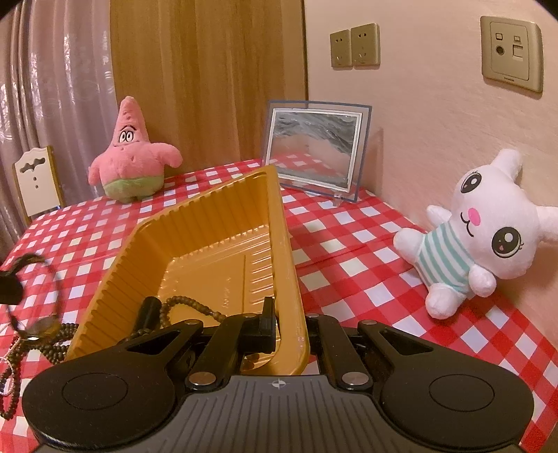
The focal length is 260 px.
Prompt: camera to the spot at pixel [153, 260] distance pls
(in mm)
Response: approximately 312 mm

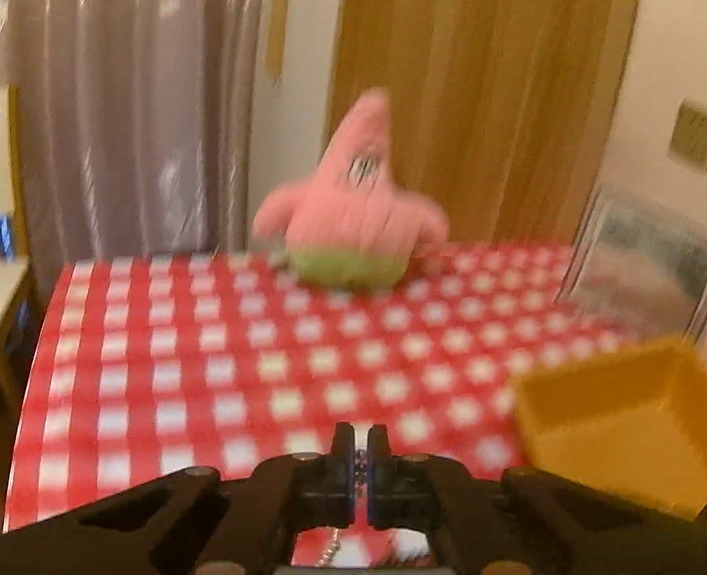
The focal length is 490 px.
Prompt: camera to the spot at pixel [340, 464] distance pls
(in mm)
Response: approximately 104 mm

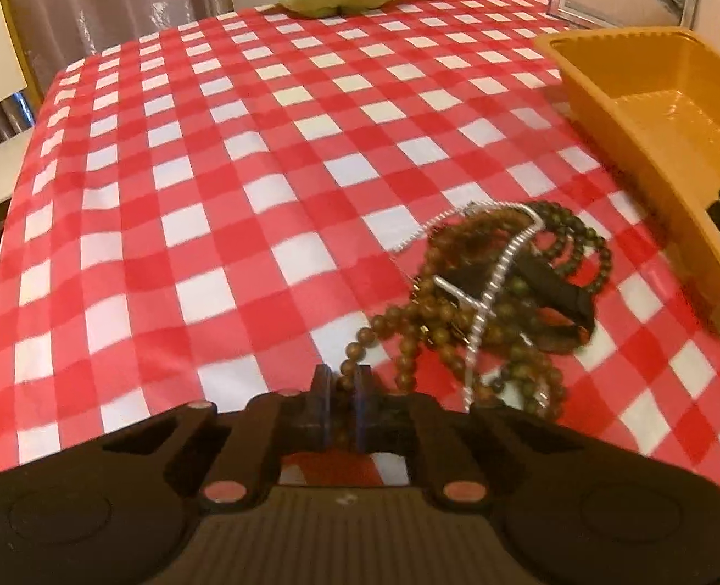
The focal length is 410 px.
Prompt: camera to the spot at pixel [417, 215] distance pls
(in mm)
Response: approximately 228 mm

